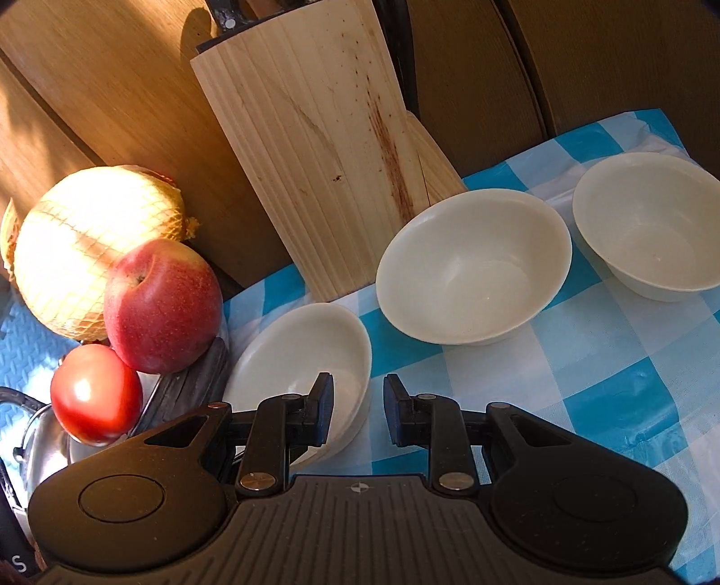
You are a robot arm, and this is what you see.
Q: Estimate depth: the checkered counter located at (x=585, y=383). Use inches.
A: 5.6 in
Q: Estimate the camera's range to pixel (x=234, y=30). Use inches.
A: 5.5 in
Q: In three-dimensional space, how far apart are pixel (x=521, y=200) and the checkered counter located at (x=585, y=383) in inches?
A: 4.5 in
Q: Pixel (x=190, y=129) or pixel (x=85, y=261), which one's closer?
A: pixel (x=85, y=261)
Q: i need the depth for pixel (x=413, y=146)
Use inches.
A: 7.6 in
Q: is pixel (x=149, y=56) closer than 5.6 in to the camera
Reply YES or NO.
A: NO
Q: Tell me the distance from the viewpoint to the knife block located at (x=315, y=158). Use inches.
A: 7.8 in
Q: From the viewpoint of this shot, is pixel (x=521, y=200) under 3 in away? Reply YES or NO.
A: NO
